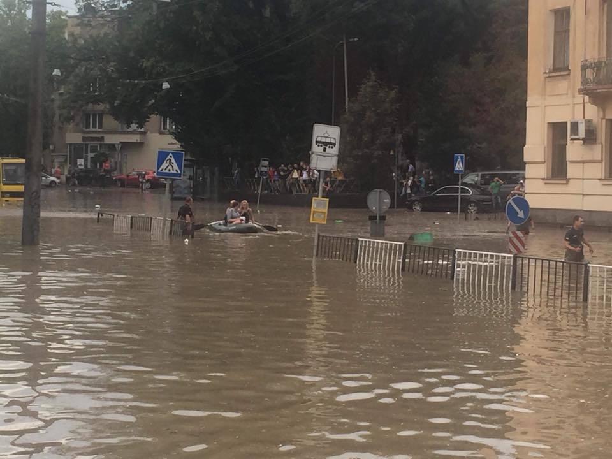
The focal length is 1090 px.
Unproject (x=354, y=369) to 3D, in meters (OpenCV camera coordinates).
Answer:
(0.46, 1.32, 10.25)

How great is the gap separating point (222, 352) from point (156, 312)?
3.13m

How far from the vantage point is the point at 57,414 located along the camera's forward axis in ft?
26.4

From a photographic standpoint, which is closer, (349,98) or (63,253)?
(63,253)

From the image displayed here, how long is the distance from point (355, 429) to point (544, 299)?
9.74m

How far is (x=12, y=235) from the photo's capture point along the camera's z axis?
95.4 feet

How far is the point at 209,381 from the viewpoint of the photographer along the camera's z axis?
9500 mm

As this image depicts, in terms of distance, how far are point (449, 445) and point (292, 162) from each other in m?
56.2

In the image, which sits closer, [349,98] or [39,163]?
[39,163]

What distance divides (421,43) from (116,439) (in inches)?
2376

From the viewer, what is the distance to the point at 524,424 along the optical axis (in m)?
8.06

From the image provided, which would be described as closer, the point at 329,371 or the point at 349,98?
the point at 329,371

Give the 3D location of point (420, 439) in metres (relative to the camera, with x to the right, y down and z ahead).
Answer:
(0.80, 1.46, 7.57)

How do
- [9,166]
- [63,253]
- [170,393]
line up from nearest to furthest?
1. [170,393]
2. [63,253]
3. [9,166]

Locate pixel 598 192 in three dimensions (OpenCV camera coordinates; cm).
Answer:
(1039, -133, 3859)

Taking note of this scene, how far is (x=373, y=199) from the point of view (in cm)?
2731

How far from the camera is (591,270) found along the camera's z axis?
1706 cm

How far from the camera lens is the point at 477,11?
6569 cm

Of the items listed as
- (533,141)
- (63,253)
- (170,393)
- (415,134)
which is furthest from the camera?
(415,134)

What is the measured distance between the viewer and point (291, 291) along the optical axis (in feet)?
56.5

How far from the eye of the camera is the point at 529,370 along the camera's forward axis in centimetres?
1049

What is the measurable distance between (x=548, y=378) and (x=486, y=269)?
30.8ft

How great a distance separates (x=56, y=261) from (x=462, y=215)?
31.1 metres
